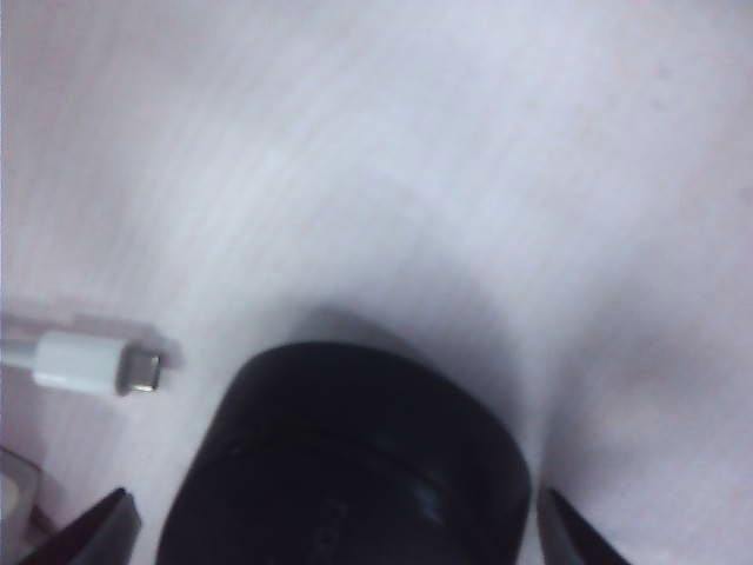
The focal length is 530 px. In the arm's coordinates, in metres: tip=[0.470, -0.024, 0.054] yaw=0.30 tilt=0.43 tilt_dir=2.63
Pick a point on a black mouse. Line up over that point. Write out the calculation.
Black mouse: at (347, 464)
Where the gripper would land: (334, 498)
Offset right in the image ≈ 0.008 m
Offset up in the image ≈ 0.014 m
Image right, in the arm's axes = (cos(yaw), sin(yaw)) = (cos(0.30), sin(0.30)) = (0.955, 0.296)
Image up, in the arm's axes = (-sin(yaw), cos(yaw)) = (-0.296, 0.955)
Move = offset right * image right + offset up * image up = 0.008 * (0.955, 0.296) + 0.014 * (-0.296, 0.955) = (0.003, 0.016) m
Target = tip + move = (0.470, -0.024) + (0.003, 0.016) = (0.473, -0.008) m
Distance to move = sqrt(0.003^2 + 0.016^2) = 0.016 m
Lined up already (within 0.02 m)? 0.016 < 0.02, so yes
